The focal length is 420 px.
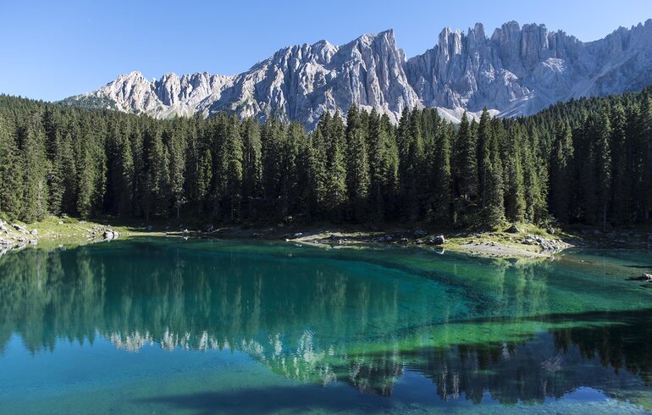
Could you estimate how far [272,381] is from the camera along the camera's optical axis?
1617cm

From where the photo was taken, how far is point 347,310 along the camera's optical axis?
1094 inches

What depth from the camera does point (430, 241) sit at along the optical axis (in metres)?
63.0

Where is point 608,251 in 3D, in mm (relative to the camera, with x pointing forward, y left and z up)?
(58000, -39438, -6090)

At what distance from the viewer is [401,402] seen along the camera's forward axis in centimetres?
1427

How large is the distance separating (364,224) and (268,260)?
2781cm

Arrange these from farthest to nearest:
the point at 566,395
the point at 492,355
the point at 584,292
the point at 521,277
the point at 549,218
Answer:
the point at 549,218 > the point at 521,277 > the point at 584,292 > the point at 492,355 > the point at 566,395

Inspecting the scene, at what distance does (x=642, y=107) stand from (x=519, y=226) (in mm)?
36442

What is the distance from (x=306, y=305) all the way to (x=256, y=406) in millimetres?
15415

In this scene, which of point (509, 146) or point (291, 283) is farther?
point (509, 146)

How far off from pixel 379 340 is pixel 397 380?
17.3ft

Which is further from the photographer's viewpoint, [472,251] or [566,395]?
[472,251]

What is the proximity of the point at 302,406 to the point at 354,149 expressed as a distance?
68165mm

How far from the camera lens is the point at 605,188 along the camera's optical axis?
70.1 metres

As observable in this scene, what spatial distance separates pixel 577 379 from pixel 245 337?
1532 cm

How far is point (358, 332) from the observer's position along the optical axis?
2295 cm

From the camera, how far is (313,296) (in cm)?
3175

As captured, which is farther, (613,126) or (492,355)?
(613,126)

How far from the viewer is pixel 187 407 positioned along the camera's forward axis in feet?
45.2

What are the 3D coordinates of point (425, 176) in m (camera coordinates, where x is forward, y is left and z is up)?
(74.44, -17.83, 5.54)

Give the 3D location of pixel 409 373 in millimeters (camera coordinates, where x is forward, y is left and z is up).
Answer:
(16859, -3386, -6754)

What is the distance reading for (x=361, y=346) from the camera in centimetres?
2036

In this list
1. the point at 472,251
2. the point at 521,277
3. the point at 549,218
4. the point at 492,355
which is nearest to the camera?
the point at 492,355
